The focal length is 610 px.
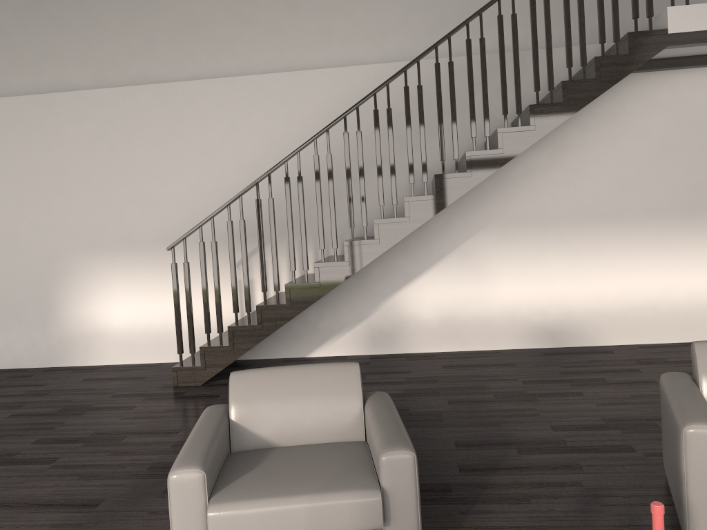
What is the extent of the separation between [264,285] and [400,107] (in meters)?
2.32

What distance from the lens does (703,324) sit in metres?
6.04

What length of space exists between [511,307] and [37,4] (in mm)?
6810

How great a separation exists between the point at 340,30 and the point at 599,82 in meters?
3.33

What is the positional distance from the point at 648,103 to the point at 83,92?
19.2 feet

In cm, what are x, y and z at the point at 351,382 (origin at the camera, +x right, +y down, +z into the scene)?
(-1, 68, 296)

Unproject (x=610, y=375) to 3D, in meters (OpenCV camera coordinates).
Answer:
(2.13, 1.11, 5.08)

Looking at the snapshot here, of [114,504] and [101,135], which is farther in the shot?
[101,135]

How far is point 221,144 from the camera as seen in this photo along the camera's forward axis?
6.48 m

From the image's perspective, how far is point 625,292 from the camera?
6105mm

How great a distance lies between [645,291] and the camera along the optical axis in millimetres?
6087

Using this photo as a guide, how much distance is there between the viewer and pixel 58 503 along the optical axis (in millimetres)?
3279

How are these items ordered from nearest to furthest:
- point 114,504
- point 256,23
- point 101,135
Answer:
point 114,504
point 101,135
point 256,23

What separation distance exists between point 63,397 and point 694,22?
6255 millimetres

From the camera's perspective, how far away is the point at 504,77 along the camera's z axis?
5.19 meters

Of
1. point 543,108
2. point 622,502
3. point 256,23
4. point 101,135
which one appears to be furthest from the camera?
point 256,23

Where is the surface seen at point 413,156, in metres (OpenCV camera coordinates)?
(0.62, -0.86, 6.27)

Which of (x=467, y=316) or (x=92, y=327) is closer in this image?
(x=467, y=316)

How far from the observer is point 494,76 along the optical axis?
242 inches

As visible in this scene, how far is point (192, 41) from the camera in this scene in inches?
295

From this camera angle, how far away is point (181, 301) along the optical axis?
21.6 feet

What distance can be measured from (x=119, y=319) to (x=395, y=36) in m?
4.51

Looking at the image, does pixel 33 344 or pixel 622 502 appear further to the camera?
pixel 33 344
